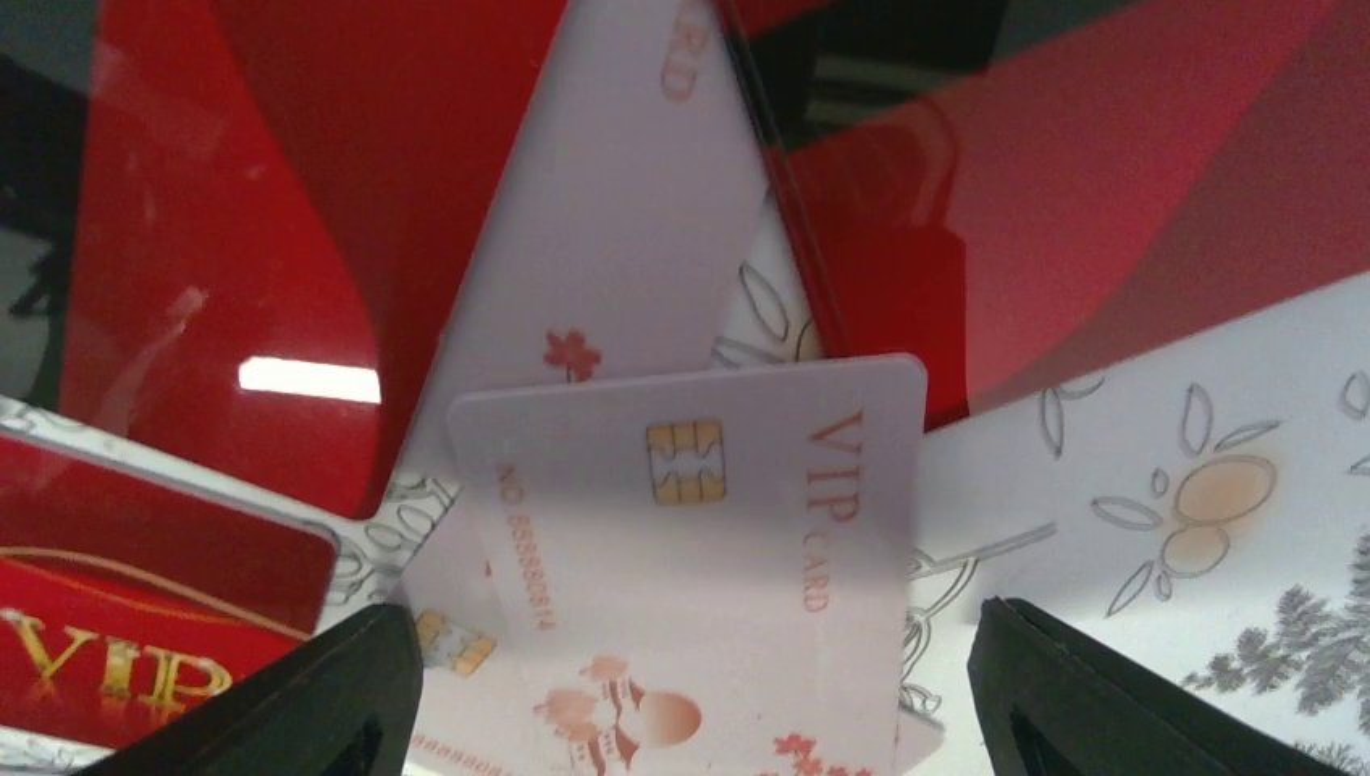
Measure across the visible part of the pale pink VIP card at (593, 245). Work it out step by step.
Real span: about 2.6 cm
Opposite edges: (492, 208), (729, 295)
Span in the image = sqrt((729 - 492)^2 + (295 - 208)^2) = 252 px
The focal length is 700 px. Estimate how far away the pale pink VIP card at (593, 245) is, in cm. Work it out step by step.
Depth = focal length * real span / span in the image = 700 * 2.6 / 252 = 7.2 cm
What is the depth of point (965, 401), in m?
0.082
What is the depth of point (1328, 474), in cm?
8.9
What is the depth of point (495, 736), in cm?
10.6
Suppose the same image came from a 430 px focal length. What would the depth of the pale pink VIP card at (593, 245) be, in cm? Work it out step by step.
Depth = focal length * real span / span in the image = 430 * 2.6 / 252 = 4.4 cm
